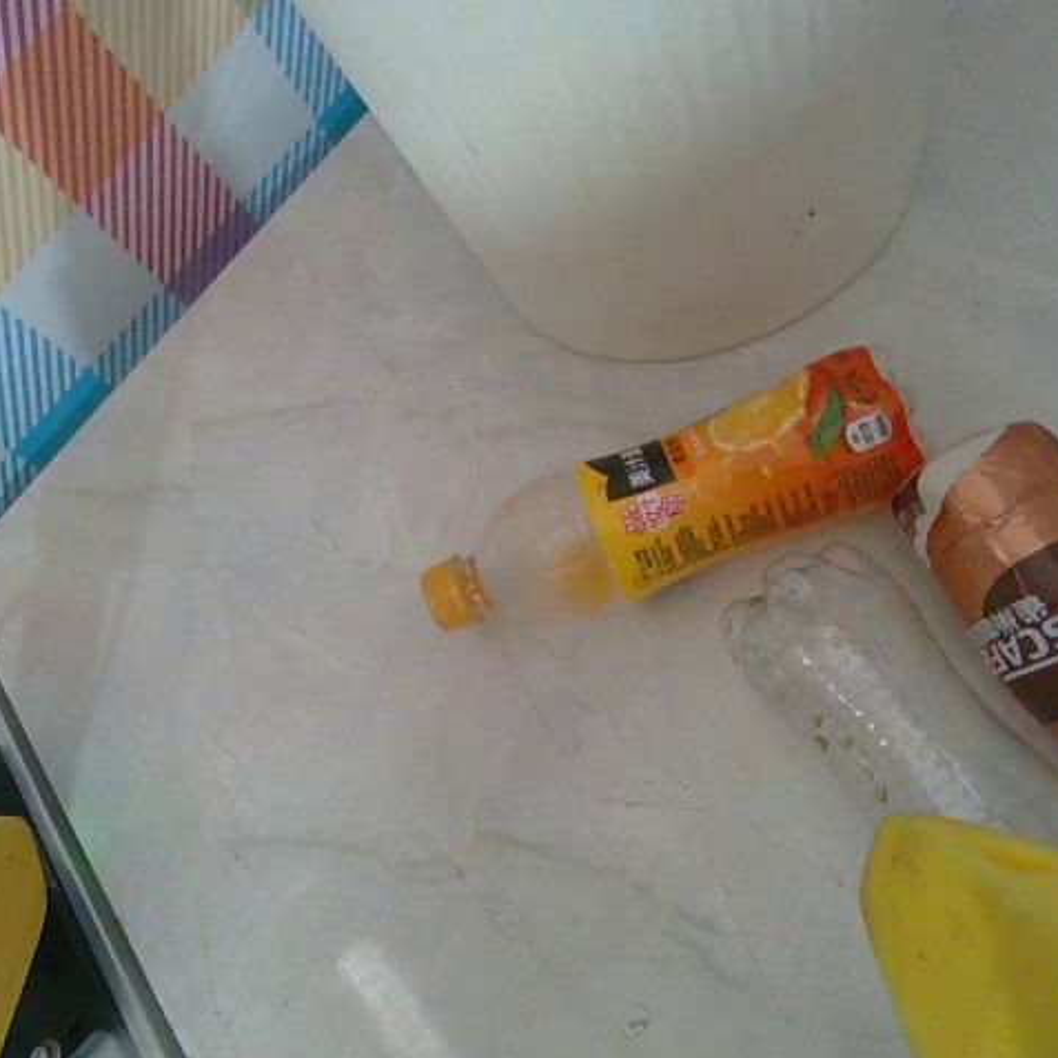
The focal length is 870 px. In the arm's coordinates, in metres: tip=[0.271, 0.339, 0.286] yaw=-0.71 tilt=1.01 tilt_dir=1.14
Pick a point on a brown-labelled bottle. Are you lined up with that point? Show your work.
Brown-labelled bottle: at (1036, 611)
Where the gripper would land, going straight down: (751, 961)
Error right in the image ≈ 0.106 m
Error up in the image ≈ 0.093 m
Image right, in the arm's axes = (cos(yaw), sin(yaw)) = (cos(-0.71), sin(-0.71)) = (0.758, -0.652)
Image up, in the arm's axes = (-sin(yaw), cos(yaw)) = (0.652, 0.758)
Move = error right · image right + error up · image up = 0.106 · (0.758, -0.652) + 0.093 · (0.652, 0.758) = (0.141, 0.001) m
New position = tip + move = (0.271, 0.339) + (0.141, 0.001) = (0.412, 0.340) m
Length of the move = √(0.141² + 0.001²) = 0.141 m
Lined up (within 0.02 m)? 0.141 ≥ 0.02, so no
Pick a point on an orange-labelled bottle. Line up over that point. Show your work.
Orange-labelled bottle: at (715, 506)
Where the gripper would land, going straight down: (751, 961)
Error right in the image ≈ 0.018 m, ignoring height (the point only appears left of the landing spot because of the viewpoint)
Error up in the image ≈ 0.154 m
Image right, in the arm's axes = (cos(yaw), sin(yaw)) = (cos(-0.71), sin(-0.71)) = (0.758, -0.652)
Image up, in the arm's axes = (-sin(yaw), cos(yaw)) = (0.652, 0.758)
Move = error right · image right + error up · image up = 0.018 · (0.758, -0.652) + 0.154 · (0.652, 0.758) = (0.114, 0.105) m
New position = tip + move = (0.271, 0.339) + (0.114, 0.105) = (0.385, 0.444) m
Length of the move = √(0.114² + 0.105²) = 0.155 m
Lined up already (within 0.02 m)? 0.155 ≥ 0.02, so no
